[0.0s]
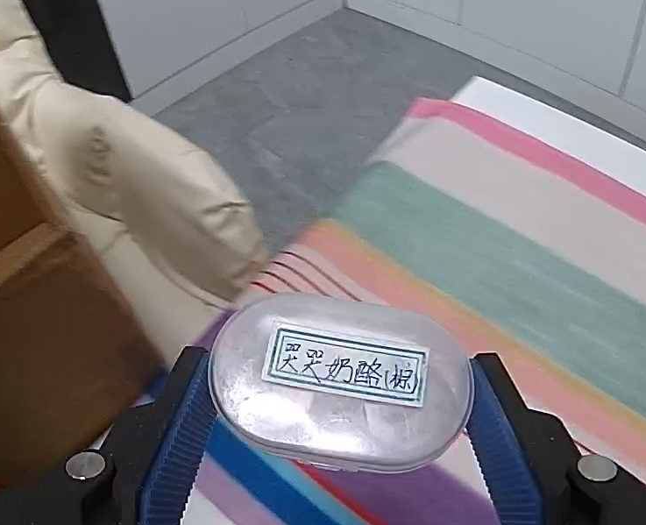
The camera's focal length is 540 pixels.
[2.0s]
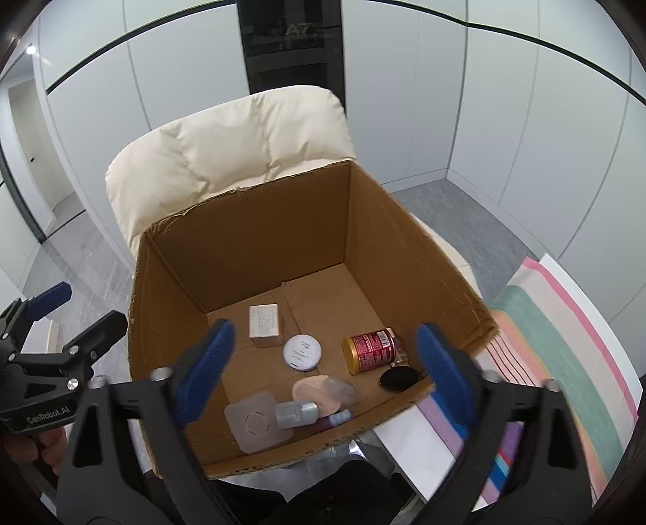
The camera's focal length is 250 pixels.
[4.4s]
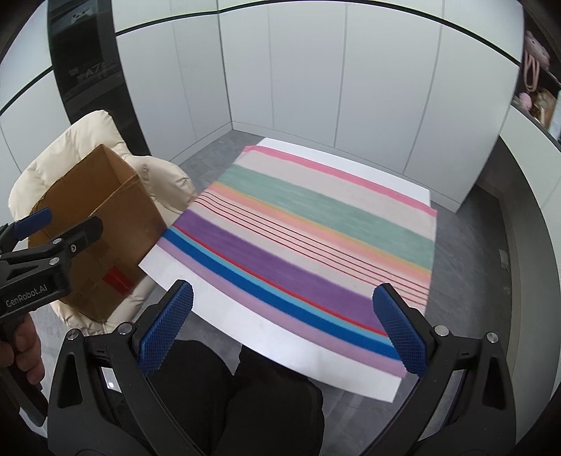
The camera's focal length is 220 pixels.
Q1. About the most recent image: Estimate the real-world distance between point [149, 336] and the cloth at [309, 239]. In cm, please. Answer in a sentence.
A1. A string stretched from point [149, 336] to the cloth at [309, 239] would measure 37.7cm.

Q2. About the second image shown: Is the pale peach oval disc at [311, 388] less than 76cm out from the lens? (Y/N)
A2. Y

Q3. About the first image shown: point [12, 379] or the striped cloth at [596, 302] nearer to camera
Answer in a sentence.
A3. Comparing how far point [12, 379] and the striped cloth at [596, 302] are from the camera, the nearer is point [12, 379].

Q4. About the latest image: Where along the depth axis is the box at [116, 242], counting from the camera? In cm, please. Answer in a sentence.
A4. The distance between the camera and the box at [116, 242] comes out to 32.0cm.

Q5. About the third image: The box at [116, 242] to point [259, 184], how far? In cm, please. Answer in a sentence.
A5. In the real scene, the box at [116, 242] and point [259, 184] are separated by 35.9cm, point to point.

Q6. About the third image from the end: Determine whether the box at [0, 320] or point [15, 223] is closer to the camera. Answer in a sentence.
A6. Out of the box at [0, 320] and point [15, 223], closest to the camera is the box at [0, 320].

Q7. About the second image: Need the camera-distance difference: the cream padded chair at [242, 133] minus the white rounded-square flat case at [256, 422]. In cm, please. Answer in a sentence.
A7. Subtracting the depth of the white rounded-square flat case at [256, 422] from that of the cream padded chair at [242, 133] gives 15.6cm.

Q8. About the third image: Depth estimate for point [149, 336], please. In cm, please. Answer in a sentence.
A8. Point [149, 336] appears at a camera distance of 6.2cm.

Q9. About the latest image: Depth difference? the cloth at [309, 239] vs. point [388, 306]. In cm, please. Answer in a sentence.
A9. Depth-wise, the cloth at [309, 239] exceeds point [388, 306] by 33.7cm.

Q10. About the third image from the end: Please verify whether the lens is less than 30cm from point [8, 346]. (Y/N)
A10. Y

